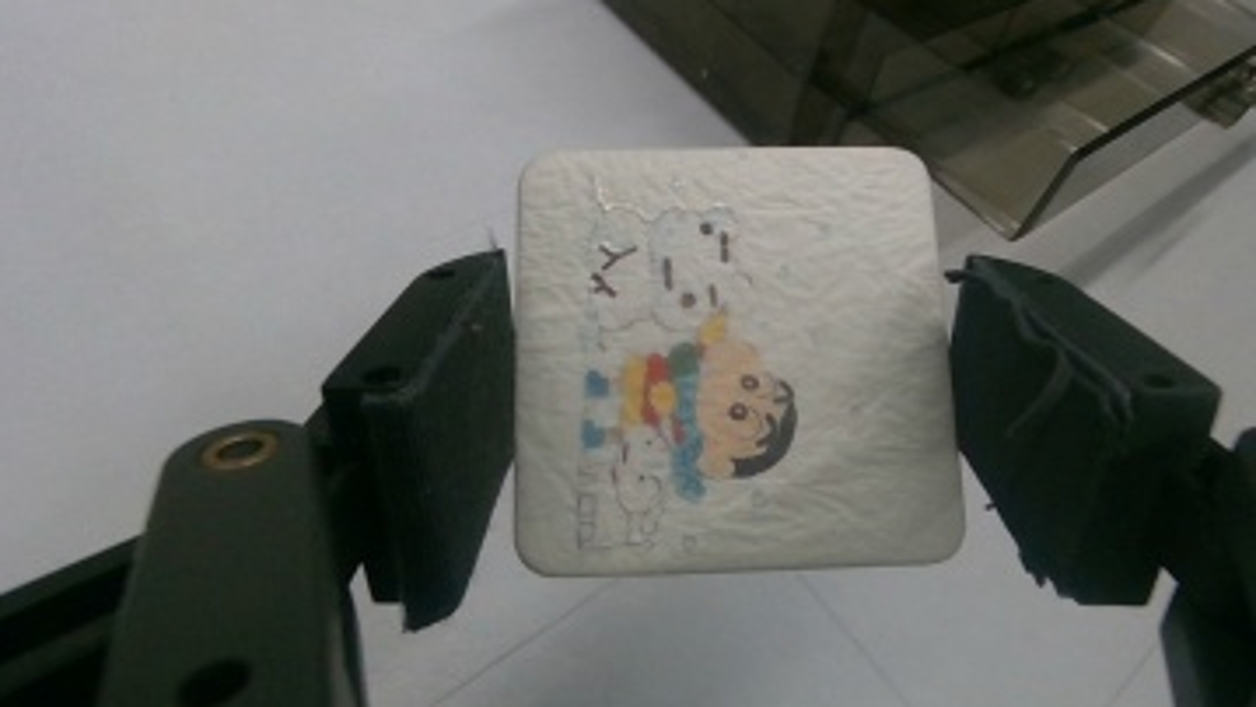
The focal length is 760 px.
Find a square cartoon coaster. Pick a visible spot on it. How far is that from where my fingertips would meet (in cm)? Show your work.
Where the fingertips would meet: pixel (716, 348), depth ≈ 10.8 cm
Square cartoon coaster: pixel (736, 414), depth ≈ 9.1 cm
Forward = object depth − fingertip depth = 9.1 − 10.8 = -1.7 cm
Right of the fingertips ≈ 0.2 cm
Down from the fingertips ≈ 0.9 cm
Straight-line distance = √(forward² + right² + down²) = √((-1.7)² + 0.2² + 0.9²) = 1.9 cm
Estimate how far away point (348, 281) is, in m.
0.206
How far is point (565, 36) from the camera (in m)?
0.292
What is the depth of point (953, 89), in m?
0.214
